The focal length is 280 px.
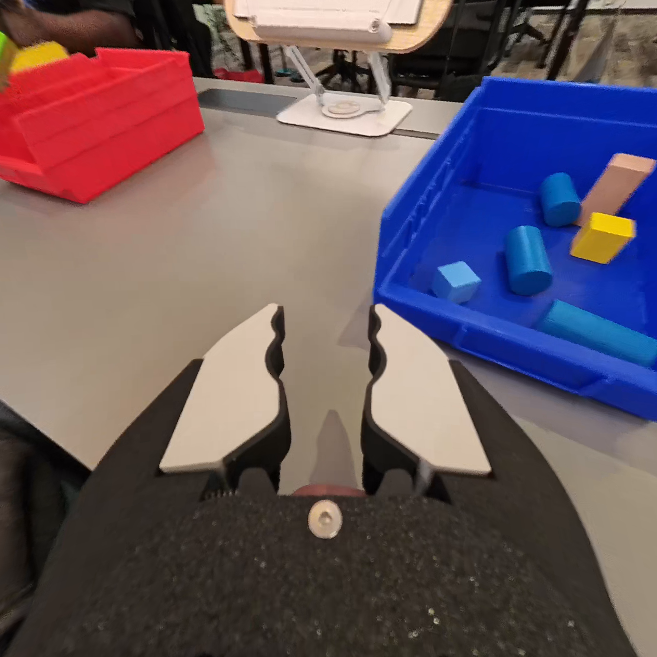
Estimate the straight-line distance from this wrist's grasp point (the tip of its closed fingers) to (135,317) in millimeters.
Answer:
216

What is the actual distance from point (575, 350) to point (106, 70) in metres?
0.810

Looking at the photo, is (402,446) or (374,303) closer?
(402,446)

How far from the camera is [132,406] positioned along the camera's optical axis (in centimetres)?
20.9

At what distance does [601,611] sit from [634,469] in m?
0.194

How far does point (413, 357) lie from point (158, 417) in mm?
77

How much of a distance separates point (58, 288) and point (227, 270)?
178mm

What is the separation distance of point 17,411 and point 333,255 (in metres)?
0.294

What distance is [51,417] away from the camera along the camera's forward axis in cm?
20.6

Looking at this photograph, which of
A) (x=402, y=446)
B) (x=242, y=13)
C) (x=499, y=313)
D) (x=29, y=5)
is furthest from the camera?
(x=29, y=5)

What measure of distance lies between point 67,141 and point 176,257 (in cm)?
21.5

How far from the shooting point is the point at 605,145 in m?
0.283

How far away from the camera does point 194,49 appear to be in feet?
4.087

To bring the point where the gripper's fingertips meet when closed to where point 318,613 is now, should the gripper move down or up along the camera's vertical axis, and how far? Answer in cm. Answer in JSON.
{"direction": "down", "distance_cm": 5.0}

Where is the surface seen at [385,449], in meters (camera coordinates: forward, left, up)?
(0.069, -0.014, -0.030)

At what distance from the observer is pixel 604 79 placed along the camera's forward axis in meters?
2.506

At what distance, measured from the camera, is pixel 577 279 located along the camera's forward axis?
0.836ft

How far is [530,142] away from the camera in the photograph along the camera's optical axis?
1.012 feet

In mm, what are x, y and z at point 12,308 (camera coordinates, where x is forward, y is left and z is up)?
(275, 316, 20)

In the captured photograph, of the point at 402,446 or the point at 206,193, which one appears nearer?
the point at 402,446

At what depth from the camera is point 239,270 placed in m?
0.291

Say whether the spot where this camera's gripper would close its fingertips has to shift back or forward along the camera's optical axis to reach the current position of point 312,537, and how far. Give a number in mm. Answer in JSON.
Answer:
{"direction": "back", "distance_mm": 96}

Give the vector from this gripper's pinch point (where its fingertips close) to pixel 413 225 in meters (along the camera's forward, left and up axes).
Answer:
(0.068, -0.066, 0.069)

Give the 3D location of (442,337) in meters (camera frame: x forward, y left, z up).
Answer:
(0.199, -0.082, -0.006)

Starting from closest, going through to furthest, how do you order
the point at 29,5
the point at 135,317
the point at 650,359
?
the point at 650,359 → the point at 135,317 → the point at 29,5

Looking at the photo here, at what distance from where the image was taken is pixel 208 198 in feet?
1.237

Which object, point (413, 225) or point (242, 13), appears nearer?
point (413, 225)
